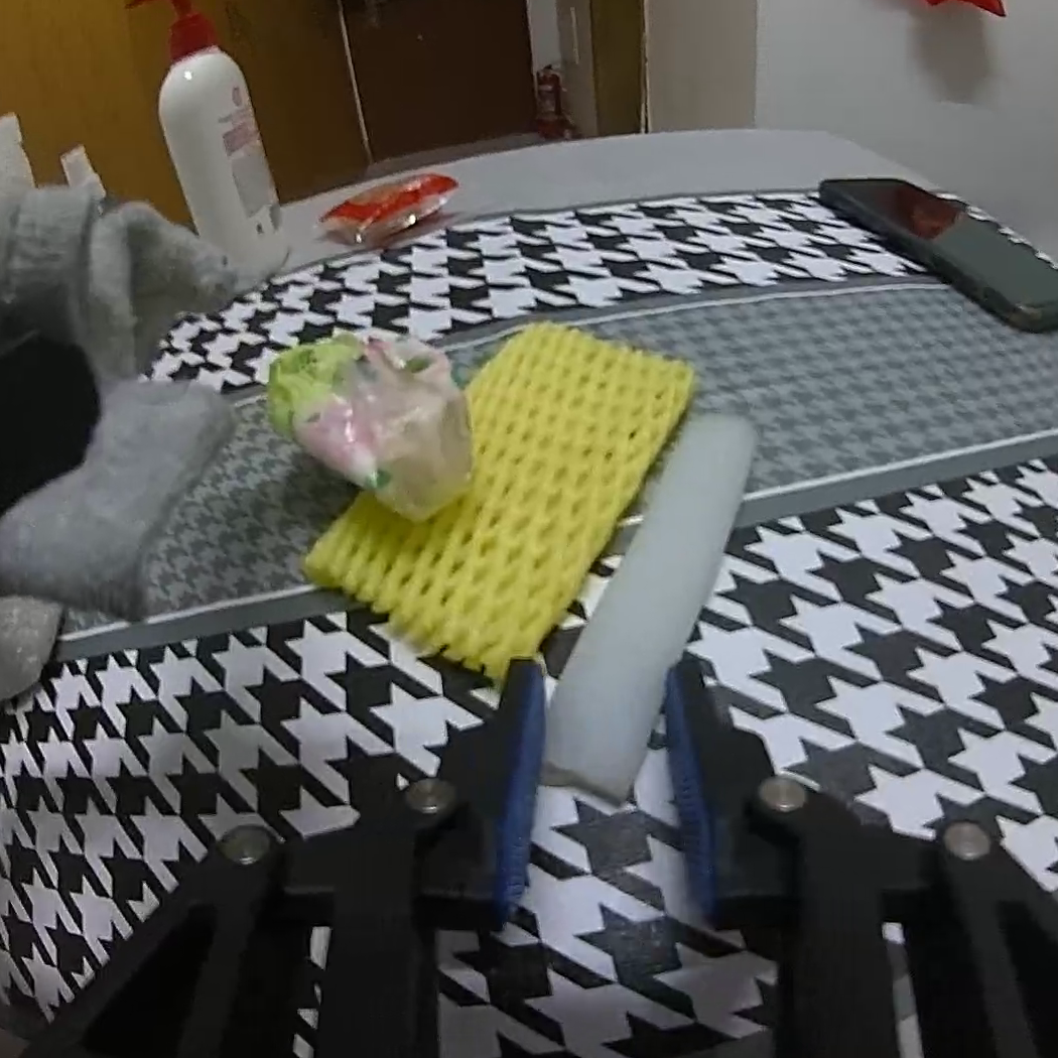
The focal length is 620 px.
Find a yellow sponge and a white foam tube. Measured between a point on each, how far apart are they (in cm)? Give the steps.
Yellow sponge: at (571, 413), depth ≈ 17.5 cm
White foam tube: at (611, 690), depth ≈ 12.4 cm
Difference in the image plane ≈ 6.6 cm
Depth difference = 17.5 − 12.4 = 5.1 cm
Total distance = √(difference in the image plane² + depth difference²) = √(6.6² + 5.1²) = 8.3 cm
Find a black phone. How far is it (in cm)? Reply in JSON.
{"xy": [935, 231], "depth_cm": 27.0}
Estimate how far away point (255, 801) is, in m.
0.116
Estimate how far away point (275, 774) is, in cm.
12.1
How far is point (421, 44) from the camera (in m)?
2.665
